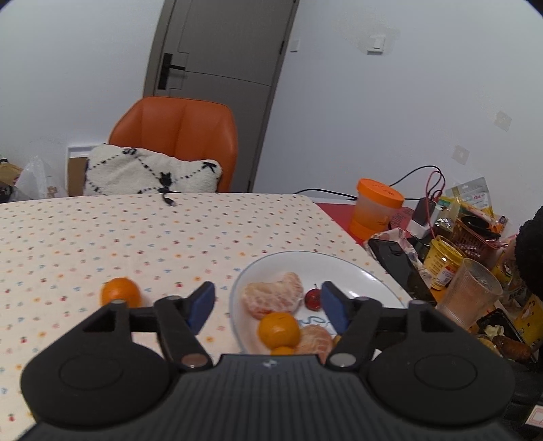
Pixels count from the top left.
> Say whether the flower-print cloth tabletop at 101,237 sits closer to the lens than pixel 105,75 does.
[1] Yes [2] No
[1] Yes
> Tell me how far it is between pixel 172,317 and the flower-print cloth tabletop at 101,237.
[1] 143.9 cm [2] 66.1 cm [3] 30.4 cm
[3] 30.4 cm
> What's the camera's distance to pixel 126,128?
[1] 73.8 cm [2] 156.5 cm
[1] 73.8 cm
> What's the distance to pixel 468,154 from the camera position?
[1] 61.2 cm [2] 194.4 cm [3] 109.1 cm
[1] 61.2 cm
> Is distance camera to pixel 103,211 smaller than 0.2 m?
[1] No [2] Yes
[1] No
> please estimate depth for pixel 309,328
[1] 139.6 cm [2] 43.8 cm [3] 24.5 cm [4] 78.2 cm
[3] 24.5 cm
